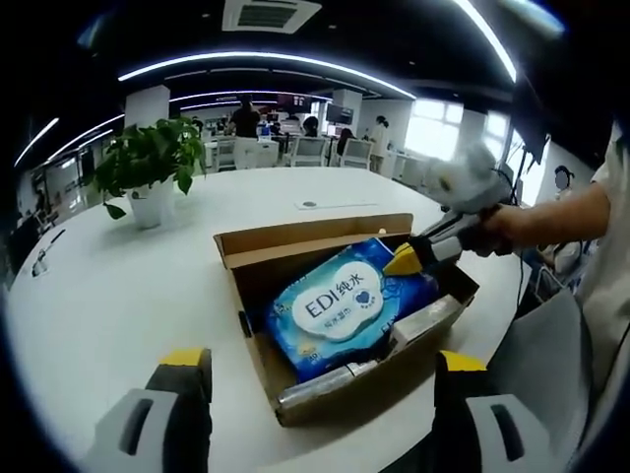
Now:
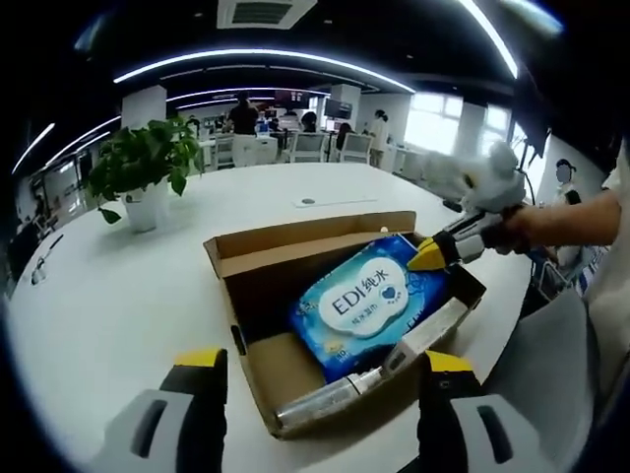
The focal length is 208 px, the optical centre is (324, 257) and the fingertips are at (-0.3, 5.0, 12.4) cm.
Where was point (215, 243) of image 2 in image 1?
[220, 239]
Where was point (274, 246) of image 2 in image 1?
[275, 245]
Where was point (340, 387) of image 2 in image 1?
[339, 375]
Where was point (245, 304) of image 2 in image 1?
[248, 294]
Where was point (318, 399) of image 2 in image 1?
[317, 385]
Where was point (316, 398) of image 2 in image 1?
[314, 385]
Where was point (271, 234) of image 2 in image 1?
[272, 233]
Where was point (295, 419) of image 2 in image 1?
[296, 401]
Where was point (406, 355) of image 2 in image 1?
[398, 340]
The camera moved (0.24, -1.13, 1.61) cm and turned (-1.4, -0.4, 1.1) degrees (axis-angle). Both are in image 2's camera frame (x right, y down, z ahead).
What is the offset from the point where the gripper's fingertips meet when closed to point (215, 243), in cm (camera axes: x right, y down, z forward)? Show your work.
In image 1: (220, 239)
Lens distortion: small
Without the rotation = (220, 239) rotated by (1.4, 0.4, -1.1) degrees = (221, 236)
Disparity in y = 236 − 243 = -7 px, too small to triangulate
Depth ≈ 30.4 cm
Right of the camera ≈ -17.9 cm
Down from the camera ≈ -2.2 cm
From the fingertips = (right, down, depth) − fingertips = (-17.9, -2.2, 30.4) − (-0.3, 5.0, 12.4) = (-17.6, -7.2, 18.0) cm
Would closing now pinch that exact spot? no
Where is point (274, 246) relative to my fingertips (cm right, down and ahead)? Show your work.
In image 1: (275, 245)
Lens distortion: small
Without the rotation = (275, 245) rotated by (1.4, 0.4, -1.1) degrees = (276, 241)
Disparity in y = 241 − 246 = -5 px, too small to triangulate
Depth ≈ 36.2 cm
Right of the camera ≈ -9.0 cm
Down from the camera ≈ -1.9 cm
From the fingertips = (right, down, depth) − fingertips = (-9.0, -1.9, 36.2) − (-0.3, 5.0, 12.4) = (-8.7, -6.9, 23.8) cm
Would closing now pinch that exact spot? no
